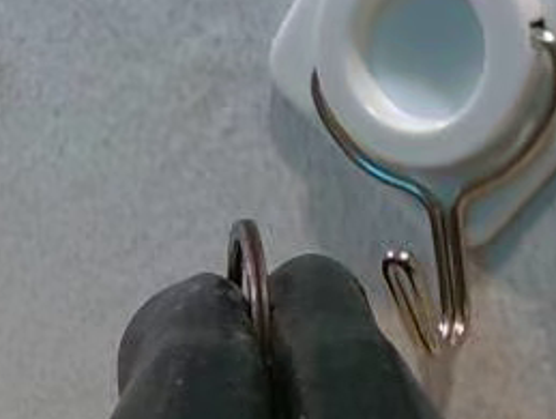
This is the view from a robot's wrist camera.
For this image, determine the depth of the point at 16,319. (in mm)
About 200 millimeters from the camera.

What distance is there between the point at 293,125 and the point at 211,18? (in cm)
That's roughly 2.2 centimeters.

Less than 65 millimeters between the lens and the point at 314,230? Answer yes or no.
No.

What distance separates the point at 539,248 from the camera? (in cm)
I'd estimate 11.2 centimeters.

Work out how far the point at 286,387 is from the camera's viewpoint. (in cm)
Maybe 7.7 centimeters.

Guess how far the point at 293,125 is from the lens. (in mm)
About 131 millimeters from the camera.

